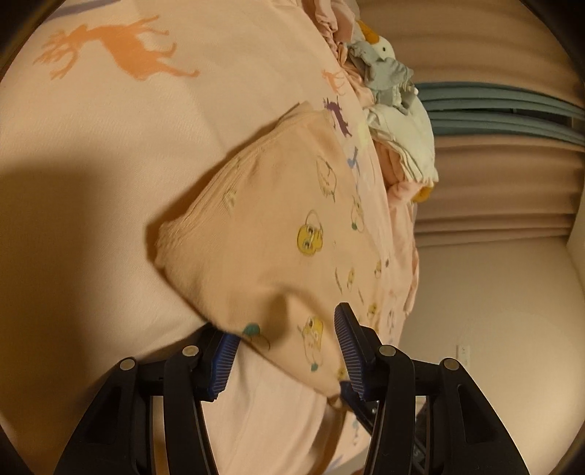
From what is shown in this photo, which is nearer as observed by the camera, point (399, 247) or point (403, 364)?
point (403, 364)

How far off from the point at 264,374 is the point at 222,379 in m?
0.05

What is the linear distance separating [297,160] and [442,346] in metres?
1.48

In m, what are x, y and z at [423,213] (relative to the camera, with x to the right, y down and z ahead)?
(0.984, -0.281, 1.458)

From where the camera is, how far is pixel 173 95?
0.236 feet

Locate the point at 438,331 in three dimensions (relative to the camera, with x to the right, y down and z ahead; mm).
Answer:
(954, 519, 1170)

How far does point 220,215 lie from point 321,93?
0.26 meters

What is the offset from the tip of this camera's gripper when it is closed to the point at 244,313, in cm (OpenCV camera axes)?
(-2.1, -0.6, -3.0)

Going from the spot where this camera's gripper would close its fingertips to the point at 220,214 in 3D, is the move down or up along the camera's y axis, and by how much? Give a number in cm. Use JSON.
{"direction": "up", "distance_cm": 5.0}

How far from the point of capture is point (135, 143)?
2.37 inches

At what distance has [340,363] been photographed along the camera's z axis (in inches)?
7.93

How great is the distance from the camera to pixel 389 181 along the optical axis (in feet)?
1.81

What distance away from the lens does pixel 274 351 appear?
0.389ft

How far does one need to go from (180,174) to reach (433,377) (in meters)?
0.12

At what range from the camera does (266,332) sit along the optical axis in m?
0.11

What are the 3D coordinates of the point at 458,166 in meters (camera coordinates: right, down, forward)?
(1.095, -0.551, 1.101)

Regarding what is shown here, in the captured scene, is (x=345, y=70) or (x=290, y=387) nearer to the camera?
(x=290, y=387)

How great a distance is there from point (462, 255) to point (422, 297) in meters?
0.53

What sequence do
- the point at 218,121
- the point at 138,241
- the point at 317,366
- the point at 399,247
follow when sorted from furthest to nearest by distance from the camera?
1. the point at 399,247
2. the point at 317,366
3. the point at 218,121
4. the point at 138,241

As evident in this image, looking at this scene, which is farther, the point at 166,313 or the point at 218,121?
the point at 218,121

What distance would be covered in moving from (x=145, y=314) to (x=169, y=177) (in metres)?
0.05

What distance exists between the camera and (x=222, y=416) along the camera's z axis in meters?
0.08

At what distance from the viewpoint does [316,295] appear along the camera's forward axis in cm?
16.3

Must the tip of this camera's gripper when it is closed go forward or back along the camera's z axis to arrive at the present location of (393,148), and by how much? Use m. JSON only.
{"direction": "forward", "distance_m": 0.346}

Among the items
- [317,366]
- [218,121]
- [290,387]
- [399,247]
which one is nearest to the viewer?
[218,121]

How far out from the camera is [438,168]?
1.18 meters

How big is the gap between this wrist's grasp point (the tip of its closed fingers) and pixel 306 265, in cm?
3.4
